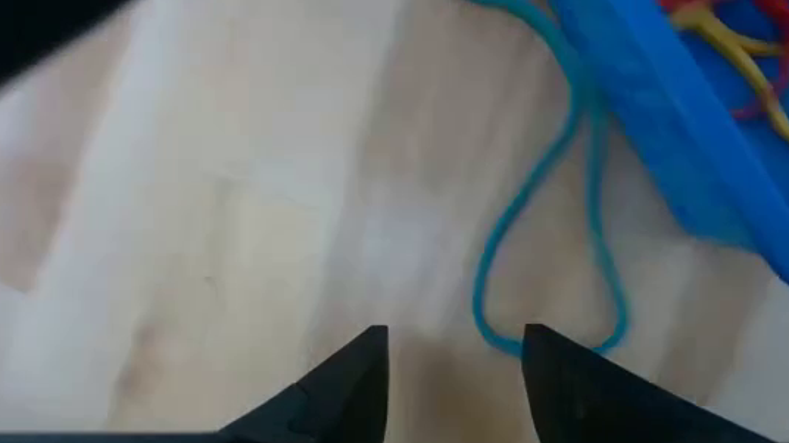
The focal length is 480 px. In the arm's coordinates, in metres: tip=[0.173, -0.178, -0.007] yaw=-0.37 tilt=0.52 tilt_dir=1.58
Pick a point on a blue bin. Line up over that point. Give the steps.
Blue bin: pixel (777, 197)
Spot straight below the gripper: (464, 346)
Error right in the picture: about 0.042 m
Error up in the picture: about 0.017 m
Picture right, in the arm's axes = (cos(yaw), sin(yaw)) = (cos(-0.37), sin(-0.37)) = (0.932, -0.362)
Picture up, in the arm's axes = (-sin(yaw), cos(yaw)) = (0.362, 0.932)
Move = error right * picture right + error up * picture up = 0.042 * (0.932, -0.362) + 0.017 * (0.362, 0.932) = (0.045, 0.001) m
New position = tip + move = (0.173, -0.178) + (0.045, 0.001) = (0.218, -0.177) m
Length of the move = sqrt(0.045^2 + 0.001^2) = 0.045 m
Lined up before moving (within 0.02 m)? 0.045 >= 0.02, so no
